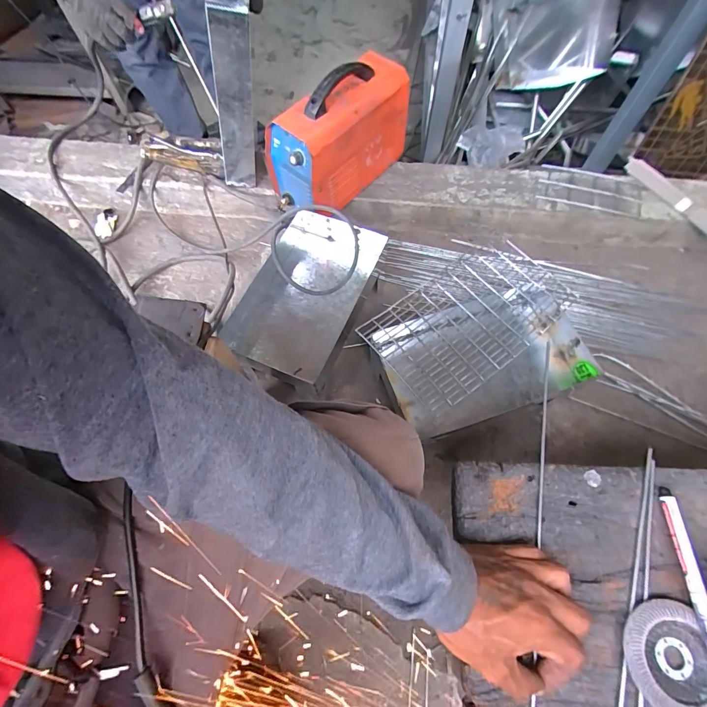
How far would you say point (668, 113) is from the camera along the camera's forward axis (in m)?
0.87

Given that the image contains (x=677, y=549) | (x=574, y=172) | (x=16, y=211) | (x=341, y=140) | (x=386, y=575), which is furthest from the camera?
(x=574, y=172)

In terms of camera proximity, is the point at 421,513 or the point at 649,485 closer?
the point at 421,513

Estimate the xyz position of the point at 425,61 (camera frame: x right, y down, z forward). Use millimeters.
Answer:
(317, -1286, 1595)

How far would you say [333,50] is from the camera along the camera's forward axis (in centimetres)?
172.9

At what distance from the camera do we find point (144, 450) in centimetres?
18.6

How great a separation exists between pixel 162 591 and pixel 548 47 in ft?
6.28

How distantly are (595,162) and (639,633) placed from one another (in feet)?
4.21

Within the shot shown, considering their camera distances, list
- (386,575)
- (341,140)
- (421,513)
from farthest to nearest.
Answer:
(341,140)
(421,513)
(386,575)

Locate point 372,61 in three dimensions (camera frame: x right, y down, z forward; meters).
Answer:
(0.040, -0.609, 0.755)

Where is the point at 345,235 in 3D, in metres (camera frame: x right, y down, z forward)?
(-0.019, -0.270, 0.832)

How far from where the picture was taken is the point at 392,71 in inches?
29.51

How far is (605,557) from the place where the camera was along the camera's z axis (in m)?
0.33

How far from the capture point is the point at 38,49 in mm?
1495

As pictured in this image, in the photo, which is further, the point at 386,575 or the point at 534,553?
the point at 534,553

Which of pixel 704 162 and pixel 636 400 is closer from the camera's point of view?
pixel 636 400

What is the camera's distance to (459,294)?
2.357 ft

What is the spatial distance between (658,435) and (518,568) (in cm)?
66.6

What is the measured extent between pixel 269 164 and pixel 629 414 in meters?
0.95

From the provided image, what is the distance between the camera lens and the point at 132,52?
1019mm

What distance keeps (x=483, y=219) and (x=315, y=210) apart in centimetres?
42.9

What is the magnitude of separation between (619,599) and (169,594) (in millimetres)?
397

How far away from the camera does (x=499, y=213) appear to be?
0.90 metres
